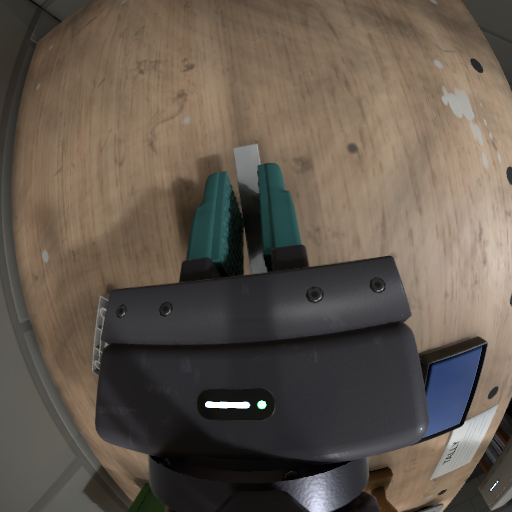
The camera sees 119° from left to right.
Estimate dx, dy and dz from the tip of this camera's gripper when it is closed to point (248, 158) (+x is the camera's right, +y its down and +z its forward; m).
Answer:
(-0.001, -0.025, 0.009)

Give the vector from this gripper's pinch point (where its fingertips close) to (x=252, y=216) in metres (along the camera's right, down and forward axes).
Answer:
(0.001, 0.009, 0.013)

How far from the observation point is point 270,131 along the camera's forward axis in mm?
160

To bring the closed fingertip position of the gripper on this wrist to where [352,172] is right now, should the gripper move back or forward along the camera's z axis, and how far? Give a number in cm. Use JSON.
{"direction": "forward", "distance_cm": 2.9}

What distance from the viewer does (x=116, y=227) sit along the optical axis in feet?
0.600

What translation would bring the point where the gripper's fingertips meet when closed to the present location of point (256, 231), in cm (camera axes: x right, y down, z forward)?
(0.4, 1.8, 1.4)

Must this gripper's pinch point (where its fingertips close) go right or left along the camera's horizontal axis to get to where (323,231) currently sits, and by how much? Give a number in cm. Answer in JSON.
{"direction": "right", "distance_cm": 5.0}

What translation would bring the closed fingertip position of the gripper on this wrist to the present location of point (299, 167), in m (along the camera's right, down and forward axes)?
(0.033, -0.029, 0.033)

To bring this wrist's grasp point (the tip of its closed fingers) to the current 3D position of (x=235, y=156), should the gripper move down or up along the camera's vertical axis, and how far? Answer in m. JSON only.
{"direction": "up", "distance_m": 0.027}

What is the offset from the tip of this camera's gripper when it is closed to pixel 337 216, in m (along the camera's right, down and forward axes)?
(0.059, 0.005, 0.034)

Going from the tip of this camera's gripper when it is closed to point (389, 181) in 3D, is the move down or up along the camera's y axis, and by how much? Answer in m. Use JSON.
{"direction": "up", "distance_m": 0.021}

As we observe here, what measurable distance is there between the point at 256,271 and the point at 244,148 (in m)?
0.074

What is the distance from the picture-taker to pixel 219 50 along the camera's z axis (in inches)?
6.07

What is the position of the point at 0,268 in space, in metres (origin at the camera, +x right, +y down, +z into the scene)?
(-0.318, 0.016, 0.187)

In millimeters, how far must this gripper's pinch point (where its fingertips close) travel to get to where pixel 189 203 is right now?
65

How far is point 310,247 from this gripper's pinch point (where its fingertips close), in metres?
0.062

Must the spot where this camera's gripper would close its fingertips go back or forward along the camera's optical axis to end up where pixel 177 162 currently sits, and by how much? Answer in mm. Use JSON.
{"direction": "forward", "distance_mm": 43}

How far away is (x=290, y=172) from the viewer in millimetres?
162
